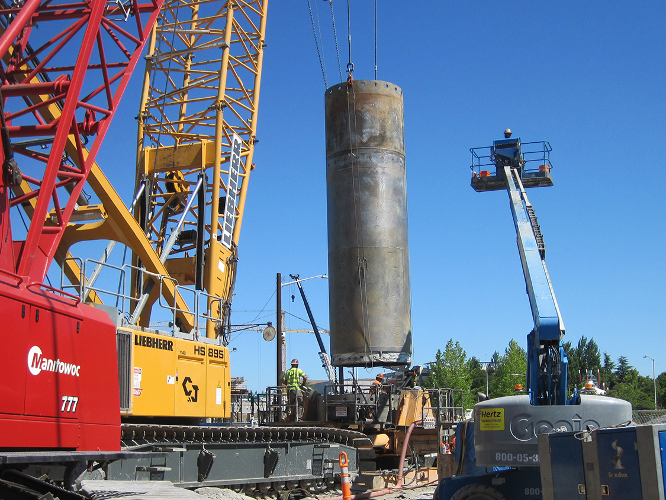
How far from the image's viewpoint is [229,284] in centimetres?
1890

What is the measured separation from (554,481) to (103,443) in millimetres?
4826

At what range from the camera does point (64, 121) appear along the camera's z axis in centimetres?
941

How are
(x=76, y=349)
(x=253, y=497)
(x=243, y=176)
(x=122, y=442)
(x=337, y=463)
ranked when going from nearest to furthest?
(x=76, y=349) → (x=122, y=442) → (x=253, y=497) → (x=337, y=463) → (x=243, y=176)

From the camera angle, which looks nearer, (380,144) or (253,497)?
(253,497)

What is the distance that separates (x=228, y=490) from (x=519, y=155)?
1064 centimetres

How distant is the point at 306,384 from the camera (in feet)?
64.8

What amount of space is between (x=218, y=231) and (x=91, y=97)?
24.1 feet

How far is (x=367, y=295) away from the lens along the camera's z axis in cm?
1830

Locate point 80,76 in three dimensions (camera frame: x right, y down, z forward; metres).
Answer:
(-3.43, -2.35, 9.79)

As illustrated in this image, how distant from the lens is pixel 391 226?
18738mm

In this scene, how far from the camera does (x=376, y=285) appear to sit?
18330 millimetres

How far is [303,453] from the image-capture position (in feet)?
51.7

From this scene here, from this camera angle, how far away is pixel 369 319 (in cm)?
1817

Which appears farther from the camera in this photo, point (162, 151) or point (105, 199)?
point (162, 151)

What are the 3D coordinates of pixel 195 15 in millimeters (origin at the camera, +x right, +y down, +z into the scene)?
(-4167, -7073, 21757)

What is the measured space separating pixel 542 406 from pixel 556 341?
2403mm

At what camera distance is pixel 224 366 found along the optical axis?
45.0 ft

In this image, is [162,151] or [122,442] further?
[162,151]

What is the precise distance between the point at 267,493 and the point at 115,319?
302 inches

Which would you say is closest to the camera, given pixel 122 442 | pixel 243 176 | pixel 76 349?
pixel 76 349

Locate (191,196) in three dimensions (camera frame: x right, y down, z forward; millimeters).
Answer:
(-3547, -1343, 18055)

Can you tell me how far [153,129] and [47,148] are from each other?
25.4ft
